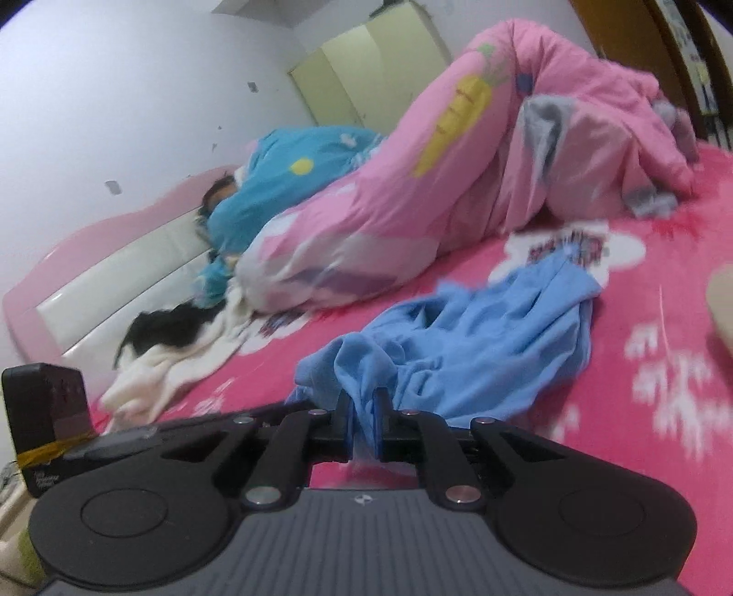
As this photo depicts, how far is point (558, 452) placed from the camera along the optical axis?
6.7 centimetres

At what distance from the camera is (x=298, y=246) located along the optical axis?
59.2 centimetres

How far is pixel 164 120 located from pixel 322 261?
1.412 meters

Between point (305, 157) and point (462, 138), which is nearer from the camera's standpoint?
point (462, 138)

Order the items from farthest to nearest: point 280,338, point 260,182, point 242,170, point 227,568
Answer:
point 242,170 → point 260,182 → point 280,338 → point 227,568

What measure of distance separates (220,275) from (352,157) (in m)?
0.484

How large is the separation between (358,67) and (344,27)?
0.679m

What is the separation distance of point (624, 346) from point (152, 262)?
1.361 m

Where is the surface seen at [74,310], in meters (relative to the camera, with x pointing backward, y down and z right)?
(-0.836, -0.016, -0.961)

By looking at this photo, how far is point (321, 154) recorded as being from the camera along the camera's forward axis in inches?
32.37

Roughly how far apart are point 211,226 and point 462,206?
25.77 inches

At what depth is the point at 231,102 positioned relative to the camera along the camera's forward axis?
62.80 inches

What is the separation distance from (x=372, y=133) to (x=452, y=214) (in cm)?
60.9

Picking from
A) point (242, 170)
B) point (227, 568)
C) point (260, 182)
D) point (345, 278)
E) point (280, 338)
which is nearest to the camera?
point (227, 568)

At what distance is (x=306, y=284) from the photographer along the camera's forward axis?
62.9 centimetres

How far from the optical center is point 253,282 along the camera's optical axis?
0.727 metres

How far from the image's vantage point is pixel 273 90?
187.8 centimetres

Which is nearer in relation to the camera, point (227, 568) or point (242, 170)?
point (227, 568)

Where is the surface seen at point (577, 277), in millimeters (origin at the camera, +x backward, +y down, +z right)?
(-237, -31, 173)

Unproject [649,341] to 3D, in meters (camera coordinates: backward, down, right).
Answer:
(-0.213, 0.022, 0.240)

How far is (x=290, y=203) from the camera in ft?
2.559

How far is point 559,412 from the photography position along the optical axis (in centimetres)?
21.3
